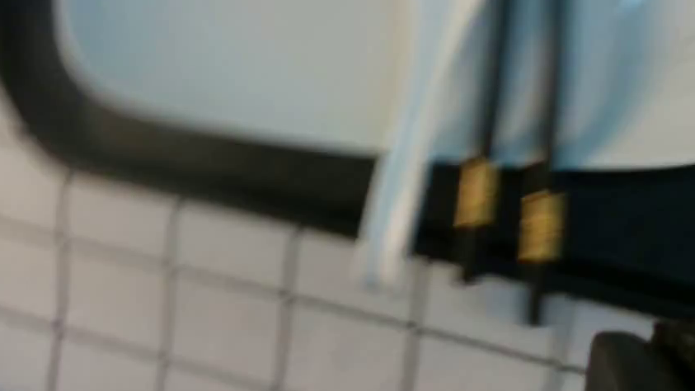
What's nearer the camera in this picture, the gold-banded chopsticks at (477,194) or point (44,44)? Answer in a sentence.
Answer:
The gold-banded chopsticks at (477,194) are nearer the lens.
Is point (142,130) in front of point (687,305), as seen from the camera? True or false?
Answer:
False
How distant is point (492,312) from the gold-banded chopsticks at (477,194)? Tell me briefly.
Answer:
About 4.2 cm apart.
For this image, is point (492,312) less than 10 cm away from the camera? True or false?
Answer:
False
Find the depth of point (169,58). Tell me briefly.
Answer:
About 28.4 cm from the camera.
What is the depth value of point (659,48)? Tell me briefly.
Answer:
Roughly 23.9 cm from the viewpoint.
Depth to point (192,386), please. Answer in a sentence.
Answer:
It's about 30.1 cm away.
